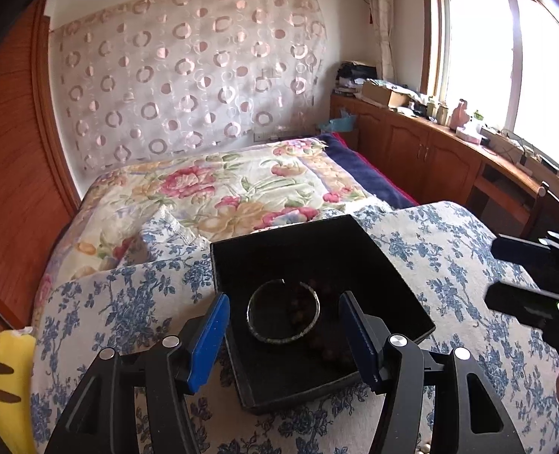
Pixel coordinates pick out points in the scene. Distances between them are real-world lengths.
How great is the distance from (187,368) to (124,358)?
0.026m

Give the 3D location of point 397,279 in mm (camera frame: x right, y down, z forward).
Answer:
(86, 38, 150)

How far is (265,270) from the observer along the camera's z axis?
198mm

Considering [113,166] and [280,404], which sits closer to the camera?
[280,404]

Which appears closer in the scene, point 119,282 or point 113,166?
point 119,282

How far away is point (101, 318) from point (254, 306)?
0.168 metres

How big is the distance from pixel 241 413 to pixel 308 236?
0.504 ft

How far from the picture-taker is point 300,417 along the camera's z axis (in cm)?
12.1

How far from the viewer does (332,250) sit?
20.9cm

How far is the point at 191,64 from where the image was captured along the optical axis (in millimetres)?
1373

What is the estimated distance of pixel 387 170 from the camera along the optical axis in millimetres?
1533

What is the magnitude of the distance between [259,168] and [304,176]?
0.726 feet

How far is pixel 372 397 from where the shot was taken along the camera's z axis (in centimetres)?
12.7

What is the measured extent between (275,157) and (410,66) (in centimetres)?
151.3

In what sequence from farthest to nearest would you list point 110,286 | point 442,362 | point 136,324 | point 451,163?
1. point 451,163
2. point 110,286
3. point 136,324
4. point 442,362

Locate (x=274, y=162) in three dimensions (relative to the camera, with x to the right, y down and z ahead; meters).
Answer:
(-0.025, -0.321, 1.116)

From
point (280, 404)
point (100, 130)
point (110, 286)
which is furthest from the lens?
point (100, 130)

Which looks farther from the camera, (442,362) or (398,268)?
(398,268)

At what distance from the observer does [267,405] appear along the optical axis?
0.092m

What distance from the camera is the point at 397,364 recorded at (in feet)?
0.205

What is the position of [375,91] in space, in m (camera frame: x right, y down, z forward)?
(0.717, -1.045, 1.431)

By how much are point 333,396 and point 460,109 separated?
163.6 cm

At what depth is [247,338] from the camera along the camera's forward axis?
16.9cm
